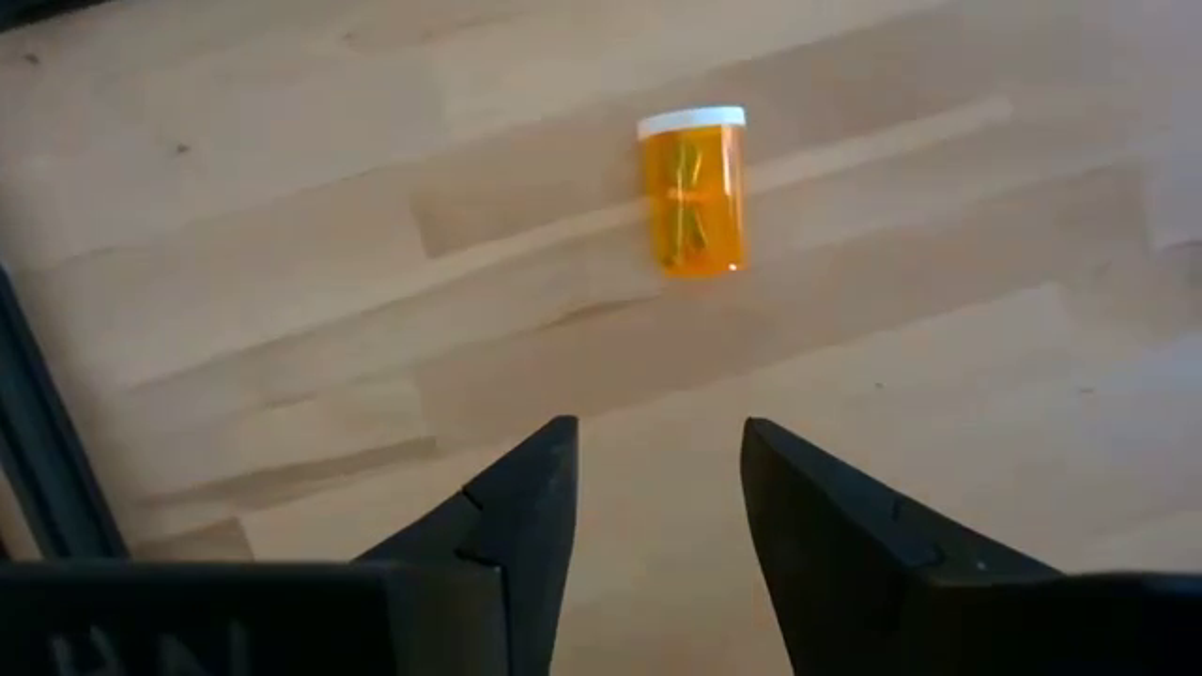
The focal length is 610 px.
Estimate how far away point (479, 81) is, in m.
0.288
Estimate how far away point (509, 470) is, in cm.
8.3
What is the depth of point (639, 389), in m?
0.316
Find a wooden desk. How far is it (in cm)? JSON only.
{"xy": [282, 282], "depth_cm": 28.9}
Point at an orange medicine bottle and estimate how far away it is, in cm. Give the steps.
Location: (693, 194)
Edges: (692, 107), (692, 276)
Apparent span = 276 − 107 = 169 px
Real span ≈ 7.7 cm
Distance from the camera = focal length × real span / apparent span = 610 × 7.7 / 169 = 27.8 cm
